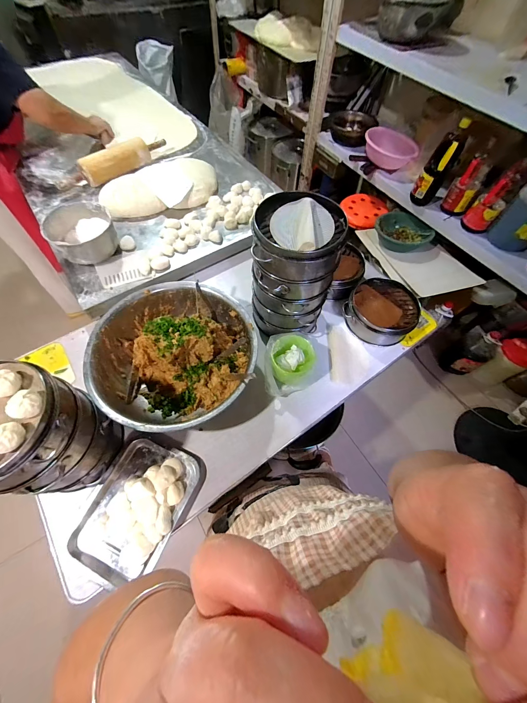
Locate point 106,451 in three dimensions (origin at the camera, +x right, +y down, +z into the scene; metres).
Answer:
(-0.332, 0.211, 0.562)

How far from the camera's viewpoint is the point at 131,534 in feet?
1.71

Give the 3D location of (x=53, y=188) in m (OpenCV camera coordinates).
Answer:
(-0.736, -0.570, 0.935)

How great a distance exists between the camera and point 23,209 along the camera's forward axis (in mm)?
1028

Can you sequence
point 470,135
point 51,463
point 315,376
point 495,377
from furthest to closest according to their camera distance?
point 495,377 → point 470,135 → point 315,376 → point 51,463

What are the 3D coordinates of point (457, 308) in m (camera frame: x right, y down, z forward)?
(1.097, -0.241, 1.505)

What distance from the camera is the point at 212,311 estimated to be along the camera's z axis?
0.74 meters

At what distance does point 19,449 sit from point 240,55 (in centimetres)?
259.1

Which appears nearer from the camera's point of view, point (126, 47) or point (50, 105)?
point (50, 105)

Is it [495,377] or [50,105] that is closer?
[50,105]

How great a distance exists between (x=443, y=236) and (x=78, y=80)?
1.70 meters

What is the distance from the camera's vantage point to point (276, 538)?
0.725ft

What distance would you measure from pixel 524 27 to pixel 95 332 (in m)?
1.95

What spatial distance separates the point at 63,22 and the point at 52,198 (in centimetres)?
176.0

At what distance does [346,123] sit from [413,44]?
0.44m

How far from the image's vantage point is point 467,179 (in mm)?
1136

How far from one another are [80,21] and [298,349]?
2625 millimetres

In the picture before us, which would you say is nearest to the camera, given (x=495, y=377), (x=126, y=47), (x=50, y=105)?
(x=50, y=105)

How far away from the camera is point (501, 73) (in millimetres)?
1089

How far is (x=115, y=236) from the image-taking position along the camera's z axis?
77.5cm

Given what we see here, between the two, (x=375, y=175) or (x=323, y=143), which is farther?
(x=323, y=143)

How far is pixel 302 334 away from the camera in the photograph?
27.98 inches

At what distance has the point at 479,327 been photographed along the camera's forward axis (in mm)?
1415
